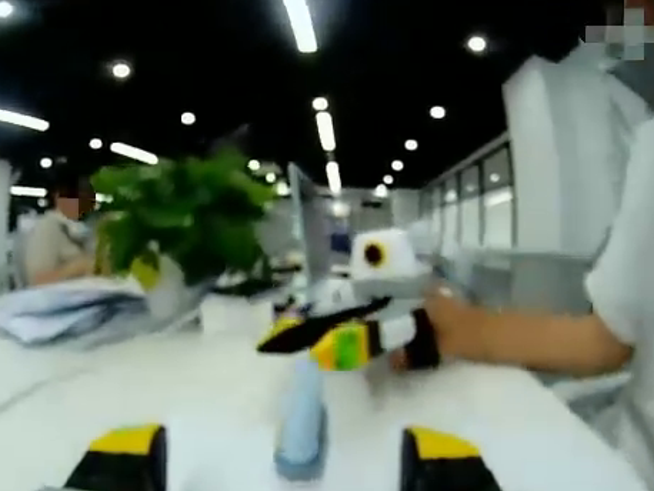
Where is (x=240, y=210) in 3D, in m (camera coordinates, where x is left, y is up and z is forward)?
(0.129, 0.055, 0.447)

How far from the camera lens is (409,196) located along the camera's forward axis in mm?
6575

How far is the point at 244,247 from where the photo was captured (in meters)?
0.394

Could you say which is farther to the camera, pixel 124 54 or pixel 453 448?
pixel 124 54

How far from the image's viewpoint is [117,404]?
0.173 meters

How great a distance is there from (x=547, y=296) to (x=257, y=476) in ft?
2.060

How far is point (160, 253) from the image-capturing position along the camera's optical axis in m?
0.377

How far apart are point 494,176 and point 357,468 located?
15.254ft

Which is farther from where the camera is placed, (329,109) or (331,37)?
(329,109)

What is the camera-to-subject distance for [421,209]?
6593 mm

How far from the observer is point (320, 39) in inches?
100.17

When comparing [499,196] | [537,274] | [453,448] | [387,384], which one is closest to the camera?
[453,448]

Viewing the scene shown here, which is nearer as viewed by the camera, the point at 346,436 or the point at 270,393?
the point at 346,436

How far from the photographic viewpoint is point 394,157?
572.4 centimetres

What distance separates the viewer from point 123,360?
0.260 meters

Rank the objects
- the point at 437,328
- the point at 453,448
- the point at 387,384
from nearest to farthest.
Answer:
the point at 453,448 < the point at 387,384 < the point at 437,328

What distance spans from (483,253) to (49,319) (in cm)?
80.9

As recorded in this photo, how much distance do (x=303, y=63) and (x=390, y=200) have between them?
4.079 m

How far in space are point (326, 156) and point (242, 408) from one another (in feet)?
18.709

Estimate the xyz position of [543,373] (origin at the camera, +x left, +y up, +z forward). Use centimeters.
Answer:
(-24.5, -12.7, 25.3)

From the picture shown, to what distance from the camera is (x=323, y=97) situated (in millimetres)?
3672

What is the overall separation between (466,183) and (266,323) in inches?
212.89

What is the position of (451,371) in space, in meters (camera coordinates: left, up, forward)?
(-0.133, -0.125, 0.278)
